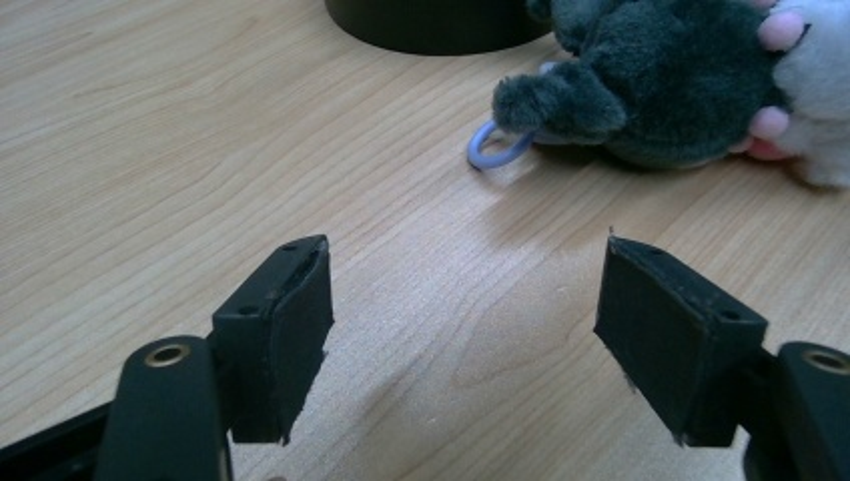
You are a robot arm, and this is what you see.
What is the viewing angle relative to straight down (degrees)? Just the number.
35
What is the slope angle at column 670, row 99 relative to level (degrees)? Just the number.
51
